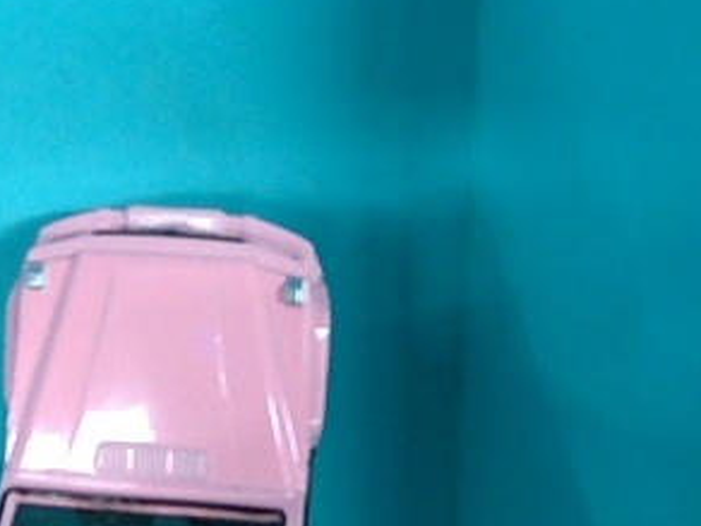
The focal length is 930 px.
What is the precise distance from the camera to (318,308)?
150 millimetres

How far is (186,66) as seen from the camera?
172 millimetres

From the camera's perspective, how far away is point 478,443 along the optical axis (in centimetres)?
21.7

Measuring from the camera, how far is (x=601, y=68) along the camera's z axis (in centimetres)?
16.4

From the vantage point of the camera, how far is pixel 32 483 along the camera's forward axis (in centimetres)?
13.3

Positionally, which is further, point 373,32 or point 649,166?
point 373,32

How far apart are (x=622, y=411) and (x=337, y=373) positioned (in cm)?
6.3

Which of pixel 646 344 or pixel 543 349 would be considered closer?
pixel 646 344

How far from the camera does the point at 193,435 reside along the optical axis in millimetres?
139

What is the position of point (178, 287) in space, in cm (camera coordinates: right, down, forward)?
(-2.7, 0.4, 14.3)

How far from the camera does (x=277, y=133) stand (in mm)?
183

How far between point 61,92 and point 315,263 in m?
0.06

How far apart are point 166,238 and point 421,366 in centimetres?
8.7

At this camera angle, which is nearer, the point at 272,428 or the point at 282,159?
the point at 272,428

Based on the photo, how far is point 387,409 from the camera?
0.712 feet

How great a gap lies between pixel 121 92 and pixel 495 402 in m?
0.10

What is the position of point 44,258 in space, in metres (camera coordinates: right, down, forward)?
(-0.049, -0.001, 0.143)
